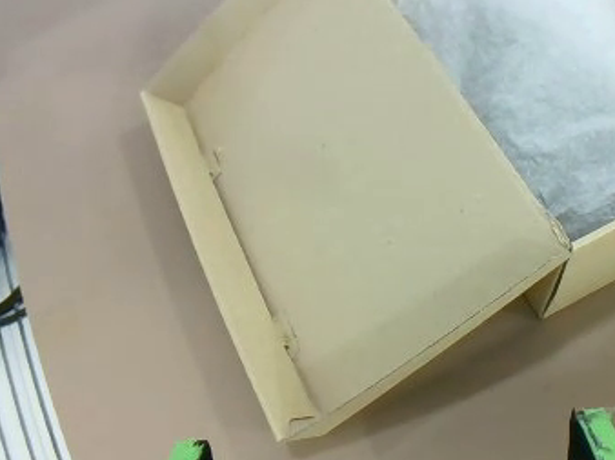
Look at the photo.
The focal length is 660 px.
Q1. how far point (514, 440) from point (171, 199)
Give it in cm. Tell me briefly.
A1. Just about 33.9 centimetres.

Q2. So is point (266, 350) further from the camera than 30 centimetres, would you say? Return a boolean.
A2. True

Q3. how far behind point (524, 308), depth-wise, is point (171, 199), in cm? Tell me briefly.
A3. That's about 10.0 centimetres.

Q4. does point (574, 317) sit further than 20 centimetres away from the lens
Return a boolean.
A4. True

